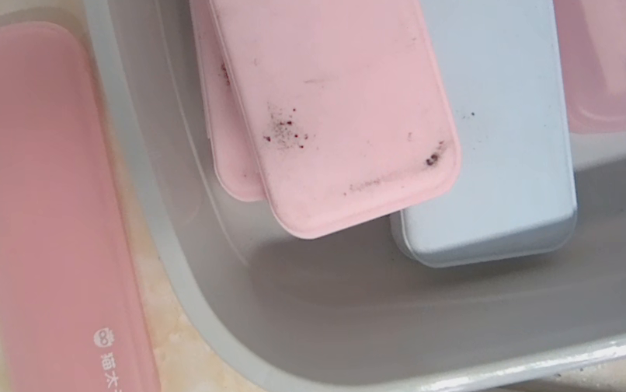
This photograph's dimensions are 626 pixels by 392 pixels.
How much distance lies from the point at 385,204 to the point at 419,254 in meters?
0.045

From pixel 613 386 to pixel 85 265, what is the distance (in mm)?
291

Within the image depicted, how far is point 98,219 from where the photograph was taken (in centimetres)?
26.2

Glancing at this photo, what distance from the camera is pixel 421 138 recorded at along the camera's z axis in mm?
229

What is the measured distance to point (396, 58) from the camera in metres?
0.225

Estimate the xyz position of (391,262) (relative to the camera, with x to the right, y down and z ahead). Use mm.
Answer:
(39, 31, 287)

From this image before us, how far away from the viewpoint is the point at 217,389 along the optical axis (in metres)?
0.291

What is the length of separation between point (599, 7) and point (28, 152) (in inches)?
11.55

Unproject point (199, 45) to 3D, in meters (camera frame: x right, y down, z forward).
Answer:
(-0.052, -0.064, 0.229)

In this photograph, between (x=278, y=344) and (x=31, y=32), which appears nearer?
(x=278, y=344)

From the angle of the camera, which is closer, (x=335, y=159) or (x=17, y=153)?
(x=335, y=159)

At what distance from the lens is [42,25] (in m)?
0.253

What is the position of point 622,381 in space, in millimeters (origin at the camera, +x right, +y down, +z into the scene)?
(164, 91, 322)

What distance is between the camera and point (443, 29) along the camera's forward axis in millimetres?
251

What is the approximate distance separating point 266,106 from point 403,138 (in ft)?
0.195

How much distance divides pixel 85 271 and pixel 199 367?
0.260ft

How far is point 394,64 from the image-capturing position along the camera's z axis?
225 millimetres

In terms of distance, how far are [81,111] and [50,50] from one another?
0.035 m

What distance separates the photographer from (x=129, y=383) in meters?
0.270

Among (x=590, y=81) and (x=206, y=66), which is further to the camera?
(x=590, y=81)

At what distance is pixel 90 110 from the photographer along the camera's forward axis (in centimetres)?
26.0
